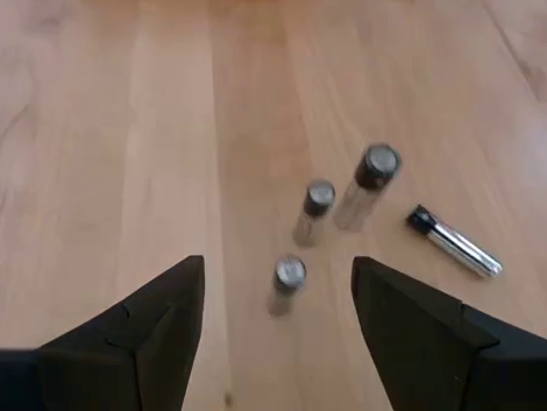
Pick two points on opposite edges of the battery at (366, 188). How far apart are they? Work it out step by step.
Actual span ~ 1.2 cm
Opposite edges: (352, 180), (379, 195)
Span in the image = sqrt((379 - 352)**2 + (195 - 180)**2) = 31 px
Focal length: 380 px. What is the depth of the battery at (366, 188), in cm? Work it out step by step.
Distance from the camera = focal length * actual span / span in the image = 380 * 1.2 / 31 = 14.7 cm
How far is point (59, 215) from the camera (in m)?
0.177
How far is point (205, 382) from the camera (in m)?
0.147
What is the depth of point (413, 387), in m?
0.075
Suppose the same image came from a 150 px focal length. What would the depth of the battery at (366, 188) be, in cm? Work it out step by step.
Distance from the camera = focal length * actual span / span in the image = 150 * 1.2 / 31 = 5.8 cm
